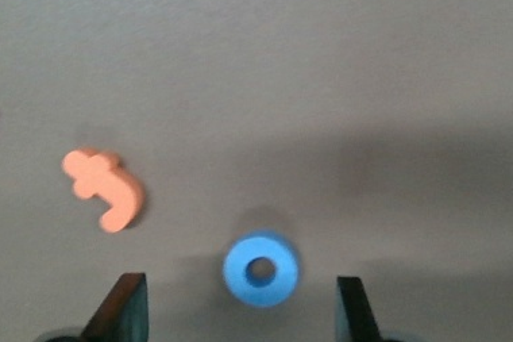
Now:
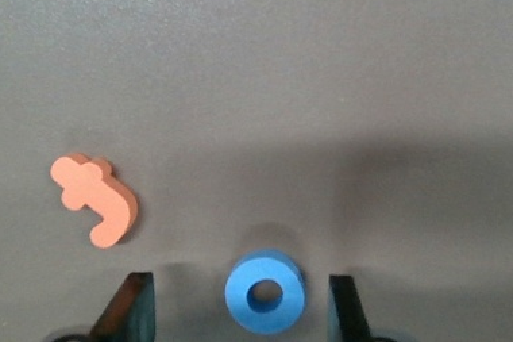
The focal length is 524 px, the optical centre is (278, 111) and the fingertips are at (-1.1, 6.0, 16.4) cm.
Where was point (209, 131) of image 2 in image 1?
[206, 123]
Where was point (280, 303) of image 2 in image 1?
[275, 278]
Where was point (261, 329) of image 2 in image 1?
[258, 302]
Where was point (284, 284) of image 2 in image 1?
[278, 261]
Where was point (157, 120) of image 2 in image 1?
[158, 115]
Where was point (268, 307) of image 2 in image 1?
[264, 282]
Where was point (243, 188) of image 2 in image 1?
[239, 174]
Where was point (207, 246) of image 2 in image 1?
[207, 228]
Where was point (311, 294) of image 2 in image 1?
[305, 269]
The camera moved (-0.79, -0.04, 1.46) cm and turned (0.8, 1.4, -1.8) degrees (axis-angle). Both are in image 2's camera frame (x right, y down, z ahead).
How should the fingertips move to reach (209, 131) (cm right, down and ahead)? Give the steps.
Same point in image 1: (206, 123)
Lens distortion: small
Without the rotation = (206, 123) rotated by (-0.8, -1.4, 1.8) degrees = (192, 128)
Parallax in x = 192 − 209 = -17 px
Pixels from centre = 192 − 278 = -86 px
Depth = (focal length × move right − pixels from centre × move ahead) / parallax = (524 × (-0.79) − (-86) × 1.46) / (-17) = (-413.96 − (-125.56)) / (-17) = -288.4 / (-17) = 17.0 cm
Right of the camera = (x − centre x) × depth / focal length = (209 − 278) × 17.0 / 524 = -2.2 cm
Down from the camera = (y − centre y) × depth / focal length = (131 − 111) × 17.0 / 524 = 0.6 cm
From the fingertips = (right, down, depth) − fingertips = (-2.2, 0.6, 17.0) − (-1.1, 6.0, 16.4) = (-1.1, -5.4, 0.6) cm
Is that point where the fingertips would close? no
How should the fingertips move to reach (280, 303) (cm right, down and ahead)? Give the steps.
Same point in image 1: (275, 278)
Lens distortion: small
Without the rotation = (275, 278) rotated by (-0.8, -1.4, 1.8) degrees = (257, 286)
Parallax in x = 257 − 280 = -23 px
Pixels from centre = 257 − 278 = -21 px
Depth = (focal length × move right − pixels from centre × move ahead) / parallax = (524 × (-0.79) − (-21) × 1.46) / (-23) = (-413.96 − (-30.66)) / (-23) = -383.3 / (-23) = 16.7 cm
Right of the camera = (x − centre x) × depth / focal length = (280 − 278) × 16.7 / 524 = 0.1 cm
Down from the camera = (y − centre y) × depth / focal length = (303 − 111) × 16.7 / 524 = 6.1 cm
From the fingertips = (right, down, depth) − fingertips = (0.1, 6.1, 16.7) − (-1.1, 6.0, 16.4) = (1.2, 0.1, 0.3) cm
Is that point where the fingertips would close? yes
